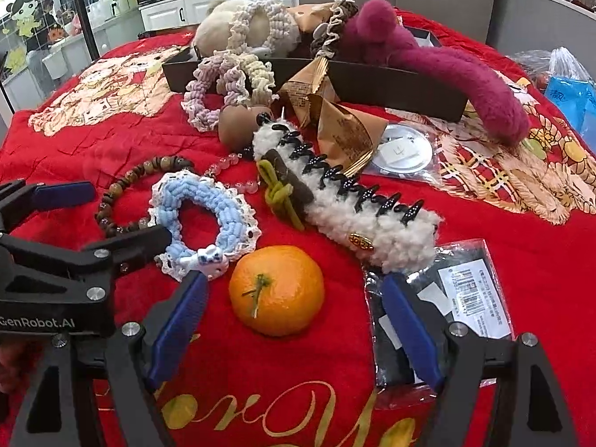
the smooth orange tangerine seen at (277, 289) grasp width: 38 millimeters
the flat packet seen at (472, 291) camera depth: 106 millimeters
